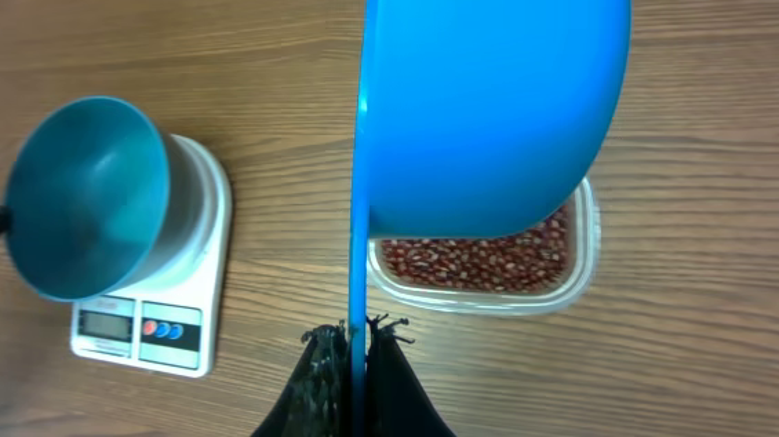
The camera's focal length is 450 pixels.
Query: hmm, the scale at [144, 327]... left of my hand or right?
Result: left
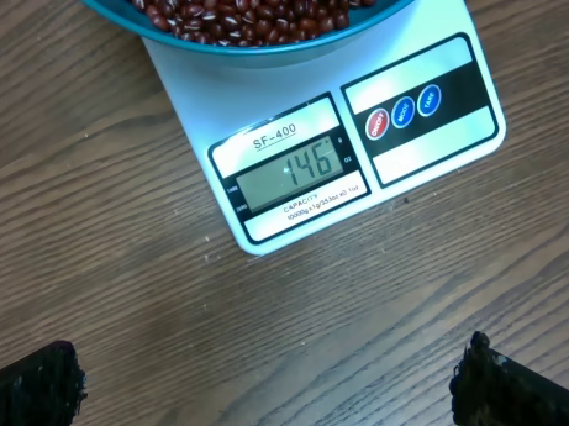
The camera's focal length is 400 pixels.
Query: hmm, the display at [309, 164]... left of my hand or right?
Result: right
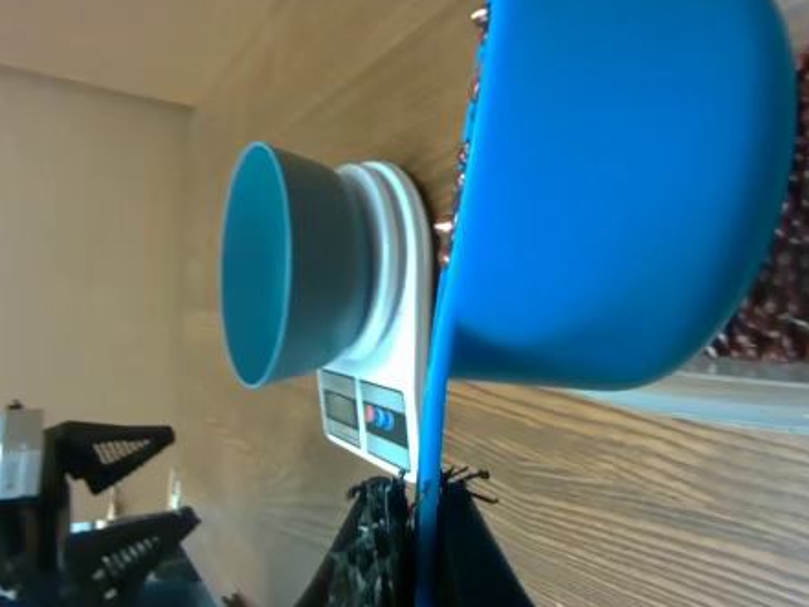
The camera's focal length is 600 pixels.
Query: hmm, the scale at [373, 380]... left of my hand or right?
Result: left
